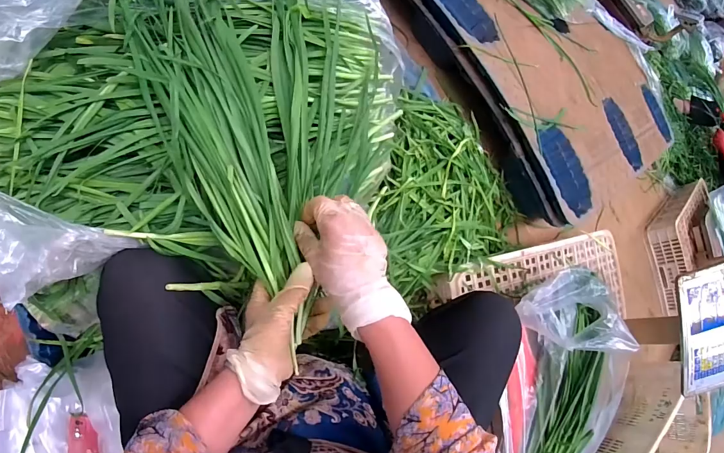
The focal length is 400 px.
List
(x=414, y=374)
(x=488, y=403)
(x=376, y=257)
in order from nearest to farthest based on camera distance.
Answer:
(x=414, y=374) < (x=376, y=257) < (x=488, y=403)

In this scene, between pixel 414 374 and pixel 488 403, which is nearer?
pixel 414 374

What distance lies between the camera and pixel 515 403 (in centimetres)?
59.7

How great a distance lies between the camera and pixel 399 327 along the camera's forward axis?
346mm

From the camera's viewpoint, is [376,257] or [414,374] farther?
[376,257]

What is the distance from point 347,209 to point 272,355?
0.508 ft

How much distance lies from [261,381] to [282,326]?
0.056m

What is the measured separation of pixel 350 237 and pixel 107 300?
27.0 centimetres

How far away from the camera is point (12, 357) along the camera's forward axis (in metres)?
0.575

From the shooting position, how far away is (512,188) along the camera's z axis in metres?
0.995

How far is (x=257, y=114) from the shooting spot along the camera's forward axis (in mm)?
402

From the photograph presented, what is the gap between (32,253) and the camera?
0.858ft

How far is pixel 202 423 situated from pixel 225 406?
0.027 metres

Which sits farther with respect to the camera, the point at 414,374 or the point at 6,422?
the point at 6,422

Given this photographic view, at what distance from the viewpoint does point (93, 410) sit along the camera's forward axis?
16.43 inches

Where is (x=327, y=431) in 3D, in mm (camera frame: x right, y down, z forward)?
(-32, 229, 400)

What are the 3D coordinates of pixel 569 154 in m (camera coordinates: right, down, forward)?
(0.546, -0.197, 0.914)

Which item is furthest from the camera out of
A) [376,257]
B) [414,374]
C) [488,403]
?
[488,403]

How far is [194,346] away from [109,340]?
10.1cm

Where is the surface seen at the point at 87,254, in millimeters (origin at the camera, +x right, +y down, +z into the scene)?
(-272, 22, 327)

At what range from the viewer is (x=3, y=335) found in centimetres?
56.1

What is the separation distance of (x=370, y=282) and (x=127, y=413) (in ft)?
0.985

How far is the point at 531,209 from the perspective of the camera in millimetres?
953
